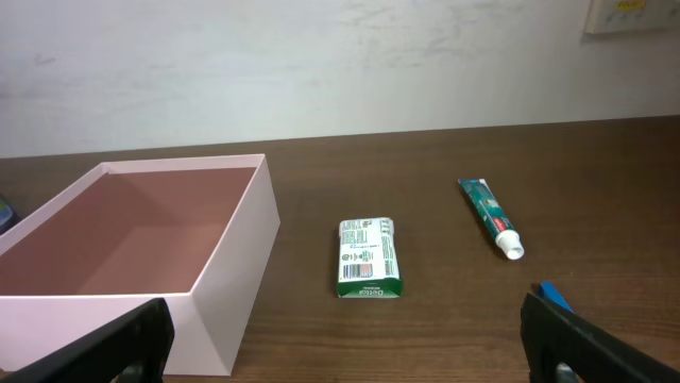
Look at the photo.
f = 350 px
[request] distance from fingertips to the teal toothpaste tube located at (496, 222)? [inches] No need to be exact. Format: JSON
[reply] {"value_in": 12}
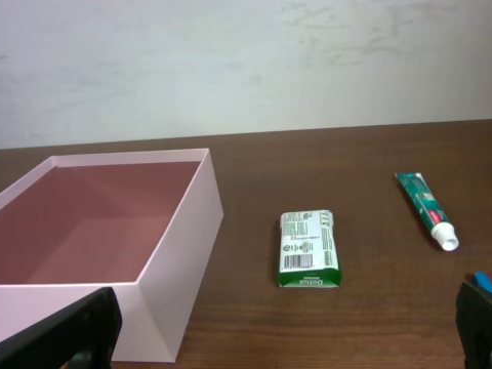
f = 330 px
[request] distance from fingertips to the teal toothpaste tube located at (412, 182)? [inches] No need to be exact. Format: JSON
[reply] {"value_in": 14}
